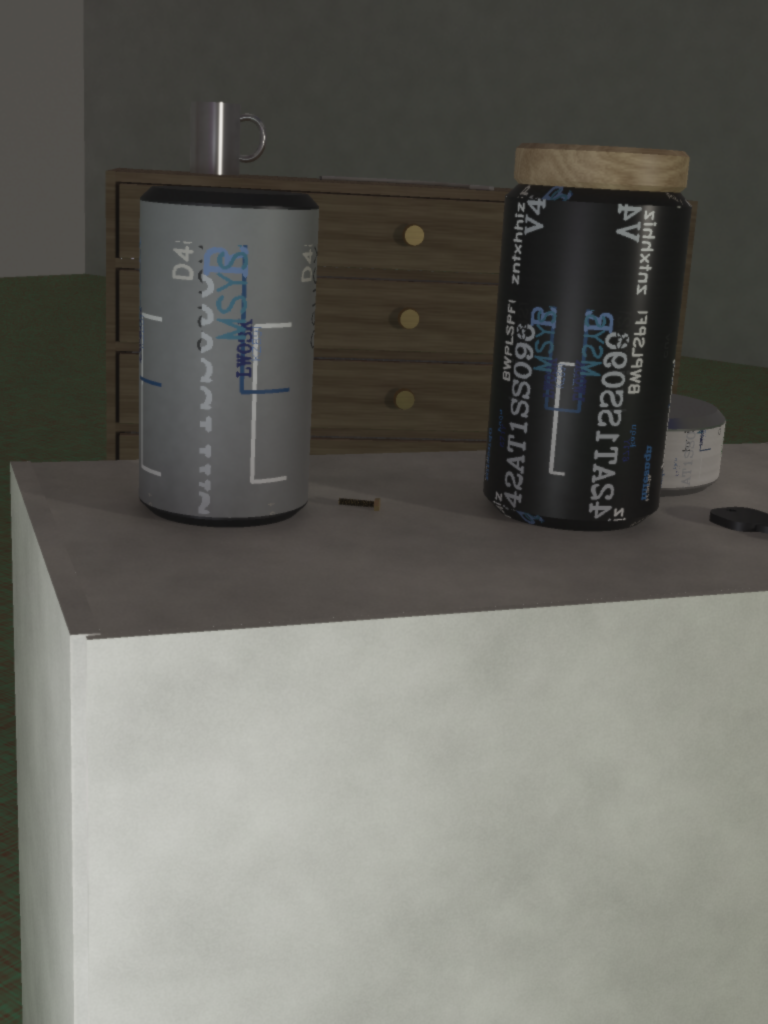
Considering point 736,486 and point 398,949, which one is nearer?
point 398,949

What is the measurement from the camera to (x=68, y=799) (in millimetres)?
394

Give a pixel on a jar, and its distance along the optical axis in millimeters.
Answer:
(586, 334), 485 millimeters

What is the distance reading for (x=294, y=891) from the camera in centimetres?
41.6

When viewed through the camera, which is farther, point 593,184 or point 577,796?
point 593,184

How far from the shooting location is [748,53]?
3.905 meters

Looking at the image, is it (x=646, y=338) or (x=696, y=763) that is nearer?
(x=696, y=763)

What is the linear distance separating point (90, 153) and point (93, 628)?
5.663m

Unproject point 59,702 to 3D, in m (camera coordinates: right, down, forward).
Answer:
(-0.101, 0.060, 0.408)

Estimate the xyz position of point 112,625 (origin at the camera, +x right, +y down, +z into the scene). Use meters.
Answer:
(-0.080, 0.033, 0.383)

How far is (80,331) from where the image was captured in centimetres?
401.9

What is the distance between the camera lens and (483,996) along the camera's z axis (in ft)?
1.485

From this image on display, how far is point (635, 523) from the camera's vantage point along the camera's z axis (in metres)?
0.518

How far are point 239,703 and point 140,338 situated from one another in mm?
163

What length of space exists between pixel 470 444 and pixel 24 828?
119.4 centimetres

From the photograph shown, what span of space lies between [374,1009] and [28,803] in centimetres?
18.8

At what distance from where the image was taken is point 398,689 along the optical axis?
40.9 cm

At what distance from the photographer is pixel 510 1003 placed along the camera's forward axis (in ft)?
1.501
